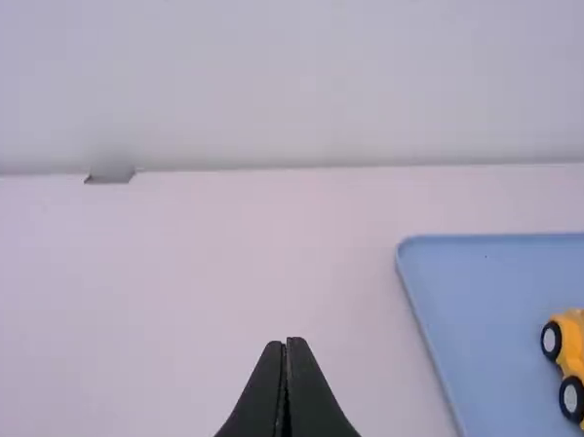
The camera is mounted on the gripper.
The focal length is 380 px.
**Any idea how far the point at 262,411 is from the point at 496,9? (in cm)**
Just about 56.1 cm.

**Any idea how far the point at 93,400 is from the point at 44,285? (in cm)**
Just about 14.6 cm.

**Any idea how far the point at 485,432 is from the point at 307,144? (in cm)**
Just about 41.7 cm.

**Tell me how far into the scene the point at 262,411 sits, measured from the camera. (in cm)**
Approximately 6.0 cm.

**Depth-wise, which is further back, the point at 27,426 or the point at 44,285?**
I think the point at 44,285.

**the depth at the point at 485,432? (in cm)**
It's about 25.1 cm away.

**Depth-wise, which is further back, the point at 93,400 or the point at 307,144?**
That would be the point at 307,144.

**i need the depth for the point at 496,9
(in cm)**
The camera is 46.9 cm from the point at 496,9.

